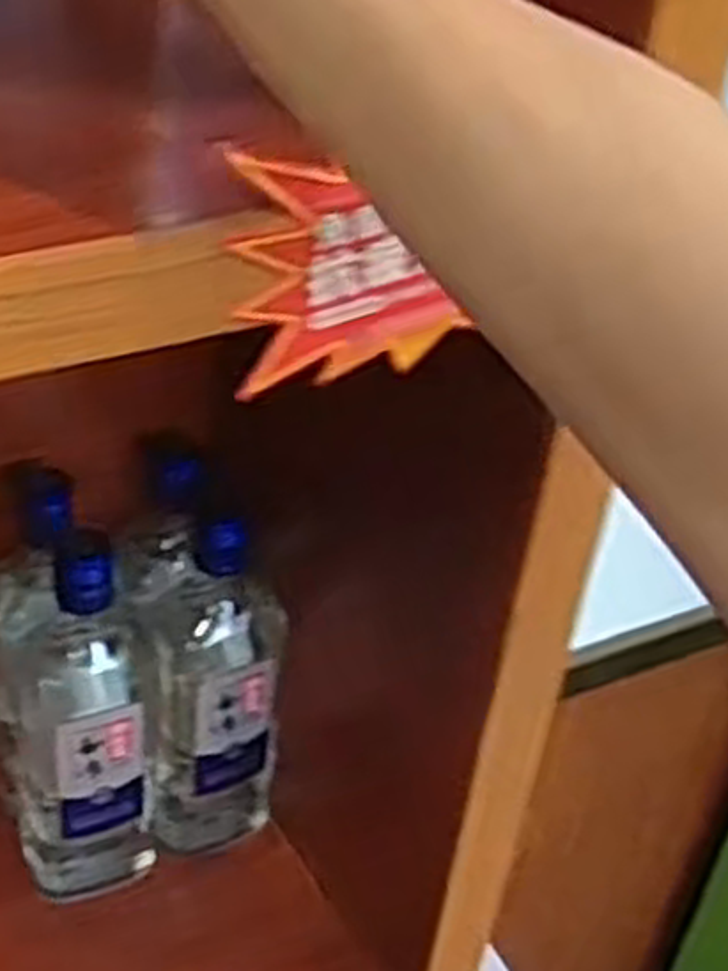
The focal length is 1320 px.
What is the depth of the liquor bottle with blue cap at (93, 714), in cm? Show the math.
Endpoints: (79, 528), (86, 897)
Physical span ≈ 19.6 cm
Span in the image = √((86 - 79)² + (897 - 528)²) = 369 px
Depth = focal length × physical span / span in the image = 1320 × 19.6 / 369 = 70.1 cm
